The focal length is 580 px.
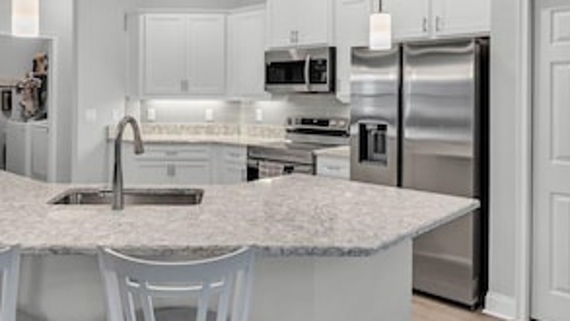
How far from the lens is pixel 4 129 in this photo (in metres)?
8.05

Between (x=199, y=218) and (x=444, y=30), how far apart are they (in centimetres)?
282

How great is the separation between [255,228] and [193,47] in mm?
4145

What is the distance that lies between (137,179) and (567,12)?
4048 millimetres

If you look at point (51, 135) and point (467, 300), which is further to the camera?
point (51, 135)

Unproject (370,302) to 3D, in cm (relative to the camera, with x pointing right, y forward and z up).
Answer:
(35, 260, -60)

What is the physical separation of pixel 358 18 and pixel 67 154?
3454mm

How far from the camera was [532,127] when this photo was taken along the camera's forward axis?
11.9 ft

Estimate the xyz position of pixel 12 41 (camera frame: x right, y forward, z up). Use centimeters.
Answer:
(-407, 813, 177)

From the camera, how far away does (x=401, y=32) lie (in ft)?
14.9

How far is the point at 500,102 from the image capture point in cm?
369

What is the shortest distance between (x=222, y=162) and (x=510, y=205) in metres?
2.76

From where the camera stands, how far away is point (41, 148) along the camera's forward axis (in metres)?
6.76

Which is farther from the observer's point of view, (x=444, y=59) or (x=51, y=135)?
(x=51, y=135)

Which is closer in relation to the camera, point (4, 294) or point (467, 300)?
point (4, 294)

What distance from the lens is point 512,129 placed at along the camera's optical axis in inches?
144

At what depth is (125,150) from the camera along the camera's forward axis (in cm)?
576

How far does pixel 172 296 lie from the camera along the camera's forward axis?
2.17 m

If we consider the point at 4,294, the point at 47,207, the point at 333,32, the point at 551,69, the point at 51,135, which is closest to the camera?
the point at 4,294

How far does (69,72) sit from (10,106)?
2376mm

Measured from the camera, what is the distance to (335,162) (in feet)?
15.5

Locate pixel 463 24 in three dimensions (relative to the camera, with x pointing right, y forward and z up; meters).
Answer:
(1.28, 4.21, 1.00)

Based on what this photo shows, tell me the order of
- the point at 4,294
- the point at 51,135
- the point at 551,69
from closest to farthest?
the point at 4,294 < the point at 551,69 < the point at 51,135
